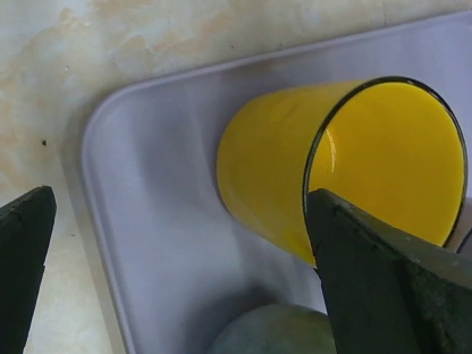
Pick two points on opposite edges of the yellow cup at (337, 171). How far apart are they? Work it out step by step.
Real size ~ 11.3 cm
Edge pixels: (219, 189), (465, 152)
Size in the image = sqrt((465 - 219)**2 + (189 - 152)**2) = 249 px
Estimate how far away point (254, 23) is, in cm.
25.0
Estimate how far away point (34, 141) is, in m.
0.210
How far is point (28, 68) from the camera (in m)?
0.207
